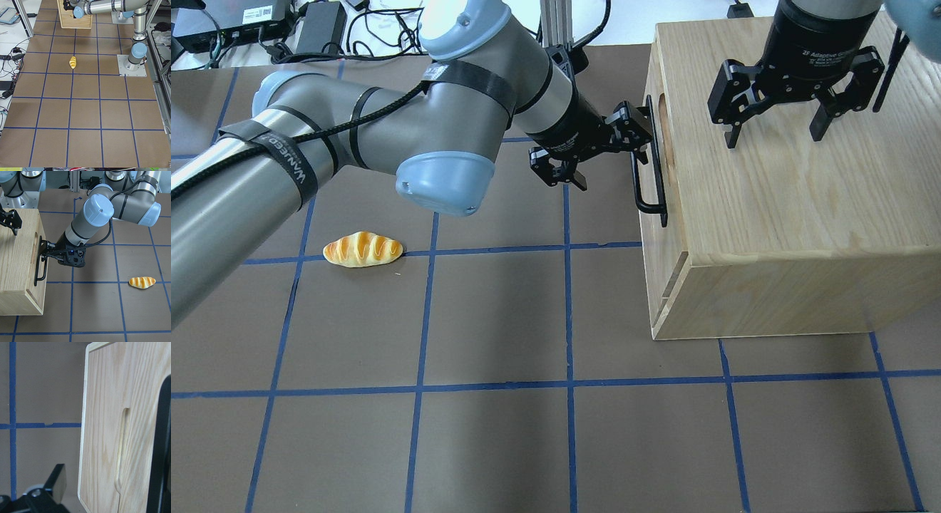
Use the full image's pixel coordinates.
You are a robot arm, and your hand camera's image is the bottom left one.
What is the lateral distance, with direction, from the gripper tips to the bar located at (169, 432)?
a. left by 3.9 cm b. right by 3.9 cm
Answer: b.
